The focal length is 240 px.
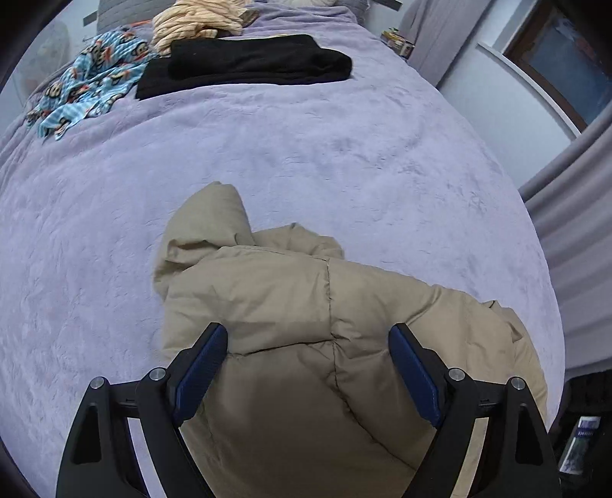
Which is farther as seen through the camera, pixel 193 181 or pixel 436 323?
pixel 193 181

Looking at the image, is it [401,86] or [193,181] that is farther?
[401,86]

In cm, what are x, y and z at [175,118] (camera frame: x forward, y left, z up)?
(29.3, 21.9, 23.6)

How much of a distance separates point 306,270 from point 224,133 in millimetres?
279

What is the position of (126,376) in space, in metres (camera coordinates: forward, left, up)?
(0.159, 0.178, -0.114)

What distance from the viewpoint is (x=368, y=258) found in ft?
0.817

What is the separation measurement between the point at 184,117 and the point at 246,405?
405mm

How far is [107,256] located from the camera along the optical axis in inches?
7.84

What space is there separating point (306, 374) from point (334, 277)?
0.175 feet

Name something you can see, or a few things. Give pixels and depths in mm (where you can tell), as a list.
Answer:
- yellow striped cloth (195, 23)
- beige puffer jacket (287, 299): 119 mm
- folded black garment (249, 61): 372 mm
- lilac bedcover (306, 153): 299 mm
- blue patterned cloth (88, 84)

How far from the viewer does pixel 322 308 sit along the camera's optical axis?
4.66 inches

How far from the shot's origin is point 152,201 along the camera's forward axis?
0.772 feet

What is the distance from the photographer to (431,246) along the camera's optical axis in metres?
0.277

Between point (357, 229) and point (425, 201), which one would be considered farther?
point (425, 201)

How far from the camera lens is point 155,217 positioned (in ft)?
0.748

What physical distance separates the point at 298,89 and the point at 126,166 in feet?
1.123

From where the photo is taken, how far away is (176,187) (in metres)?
0.248

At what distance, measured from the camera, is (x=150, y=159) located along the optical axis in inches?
10.16
